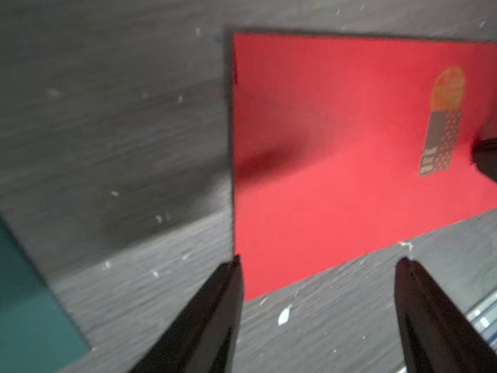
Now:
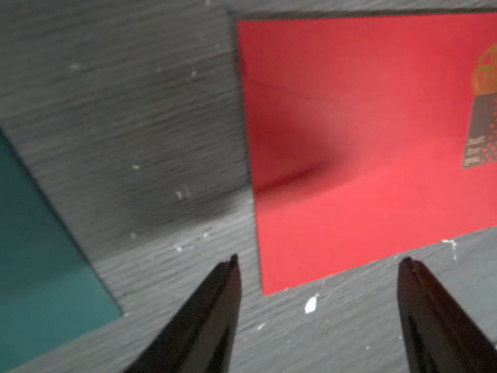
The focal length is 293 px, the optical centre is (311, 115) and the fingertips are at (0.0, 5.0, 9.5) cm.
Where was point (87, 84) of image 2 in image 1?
[66, 111]
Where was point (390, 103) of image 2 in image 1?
[363, 117]
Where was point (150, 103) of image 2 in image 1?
[133, 129]
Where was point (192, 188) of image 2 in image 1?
[172, 211]
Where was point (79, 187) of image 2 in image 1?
[49, 218]
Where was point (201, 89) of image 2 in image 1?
[186, 113]
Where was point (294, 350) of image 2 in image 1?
[266, 364]
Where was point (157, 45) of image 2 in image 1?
[144, 71]
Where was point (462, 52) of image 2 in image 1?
[423, 73]
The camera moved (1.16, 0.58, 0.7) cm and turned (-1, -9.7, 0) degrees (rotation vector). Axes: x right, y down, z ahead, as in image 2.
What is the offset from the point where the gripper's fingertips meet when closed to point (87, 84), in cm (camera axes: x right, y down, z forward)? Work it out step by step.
Match in image 1: (66, 111)
Lens distortion: small
Without the rotation = (66, 111) rotated by (1, 9.7, 0) degrees = (140, 107)
Shift in x = 140 − 87 = 53 px
Pixels from centre = 140 − 311 = -171 px
Depth = (focal length × move right − pixels from centre × move ahead) ÷ shift = (293 × 1.16 − (-171) × 0.7) ÷ 53 = (339.88 − (-119.7)) ÷ 53 = 459.58 ÷ 53 = 8.7 cm
Right of the camera = (x − centre x) × depth ÷ focal length = (87 − 311) × 8.7 ÷ 293 = -6.7 cm
Down from the camera = (y − centre y) × depth ÷ focal length = (84 − 115) × 8.7 ÷ 293 = -0.9 cm
From the fingertips = (right, down, depth) − fingertips = (-6.7, -0.9, 8.7) − (0.0, 5.0, 9.5) = (-6.7, -5.9, -0.8) cm
Between the fingers? no
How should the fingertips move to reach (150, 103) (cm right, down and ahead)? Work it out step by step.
Match in image 1: (133, 129)
Lens distortion: small
Without the rotation = (133, 129) rotated by (1, 9.7, 0) degrees = (195, 123)
Shift in x = 195 − 150 = 45 px
Pixels from centre = 195 − 311 = -116 px
Depth = (focal length × move right − pixels from centre × move ahead) ÷ shift = (293 × 1.16 − (-116) × 0.7) ÷ 45 = (339.88 − (-81.2)) ÷ 45 = 421.08 ÷ 45 = 9.4 cm
Right of the camera = (x − centre x) × depth ÷ focal length = (150 − 311) × 9.4 ÷ 293 = -5.2 cm
Down from the camera = (y − centre y) × depth ÷ focal length = (103 − 115) × 9.4 ÷ 293 = -0.4 cm
From the fingertips = (right, down, depth) − fingertips = (-5.2, -0.4, 9.4) − (0.0, 5.0, 9.5) = (-5.2, -5.4, -0.1) cm
Between the fingers? no
